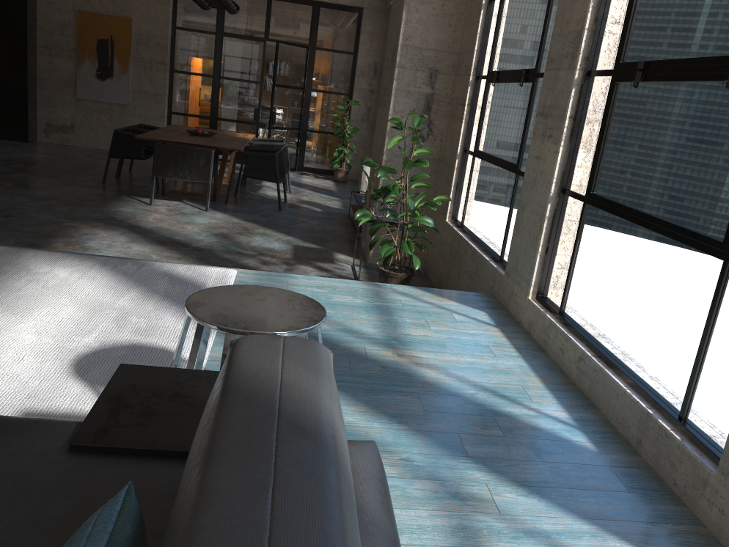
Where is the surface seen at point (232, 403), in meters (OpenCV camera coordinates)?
(-0.21, 0.21, 1.03)

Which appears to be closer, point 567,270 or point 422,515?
point 422,515

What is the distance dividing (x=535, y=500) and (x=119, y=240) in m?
5.08

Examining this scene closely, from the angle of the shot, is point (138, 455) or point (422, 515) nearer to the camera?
point (138, 455)

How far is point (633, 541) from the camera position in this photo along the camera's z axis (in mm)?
1949

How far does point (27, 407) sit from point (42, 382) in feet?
0.62

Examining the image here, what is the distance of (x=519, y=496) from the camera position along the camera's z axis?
210cm

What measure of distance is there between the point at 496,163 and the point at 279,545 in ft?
14.3

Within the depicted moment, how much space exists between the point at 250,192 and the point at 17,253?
5.90 metres

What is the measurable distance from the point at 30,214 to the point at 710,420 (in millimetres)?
6465

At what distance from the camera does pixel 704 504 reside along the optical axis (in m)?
2.09

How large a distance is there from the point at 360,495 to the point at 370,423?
110cm

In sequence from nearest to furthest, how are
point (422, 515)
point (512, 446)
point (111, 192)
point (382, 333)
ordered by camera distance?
point (422, 515), point (512, 446), point (382, 333), point (111, 192)

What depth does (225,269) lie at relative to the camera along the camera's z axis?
4080 millimetres

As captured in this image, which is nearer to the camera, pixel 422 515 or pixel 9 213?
pixel 422 515

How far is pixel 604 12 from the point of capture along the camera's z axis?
10.9 feet

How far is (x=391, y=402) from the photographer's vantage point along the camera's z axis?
2.63 meters

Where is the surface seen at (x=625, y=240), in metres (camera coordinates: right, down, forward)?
(1.16, -0.15, 2.89)

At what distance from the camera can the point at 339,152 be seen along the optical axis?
11.7 m

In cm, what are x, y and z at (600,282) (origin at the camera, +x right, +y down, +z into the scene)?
(112, 4, 307)

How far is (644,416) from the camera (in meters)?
2.48

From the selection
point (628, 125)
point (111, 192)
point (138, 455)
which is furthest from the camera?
point (111, 192)

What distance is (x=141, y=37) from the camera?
38.0ft
